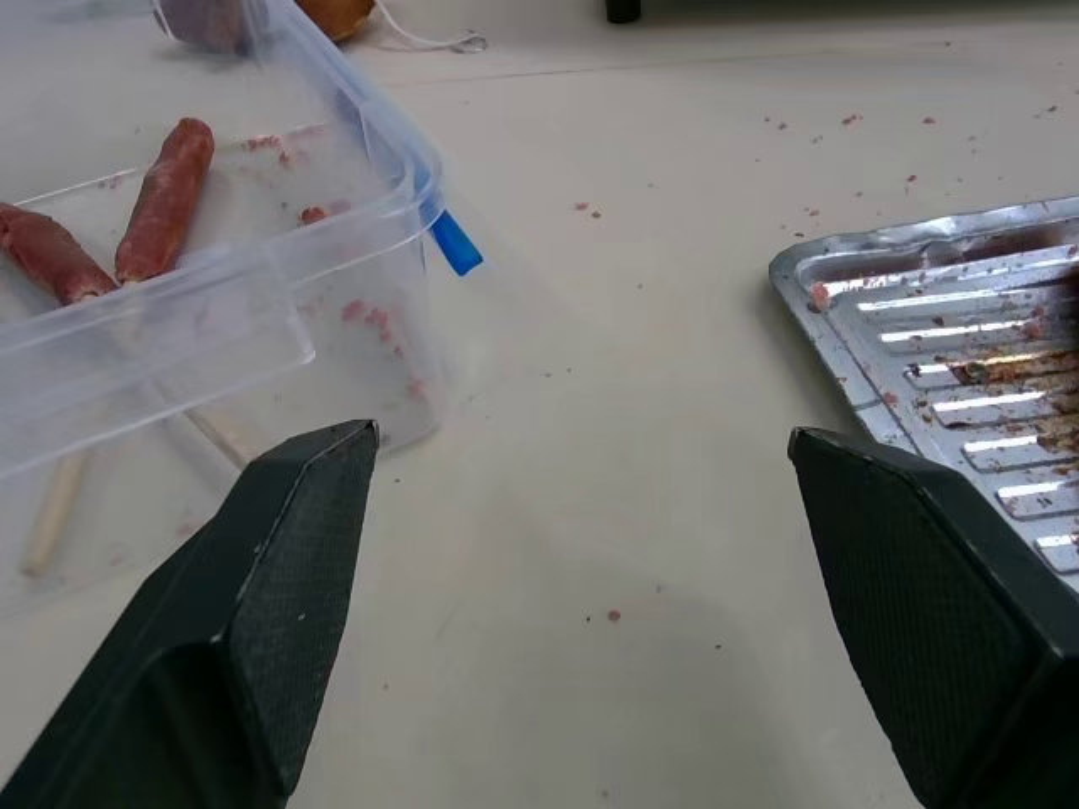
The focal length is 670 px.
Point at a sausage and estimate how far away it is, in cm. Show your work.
Location: (162, 214)
Opposite edges: (140, 194), (192, 213)
Size in pixels = sqrt((192 - 140)^2 + (213 - 194)^2) = 55 px
True size ≈ 1.8 cm
Distance = focal length * true size / size in pixels = 670 * 1.8 / 55 = 21.9 cm
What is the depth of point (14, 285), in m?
0.209
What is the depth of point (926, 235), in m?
0.182
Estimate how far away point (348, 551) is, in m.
0.088
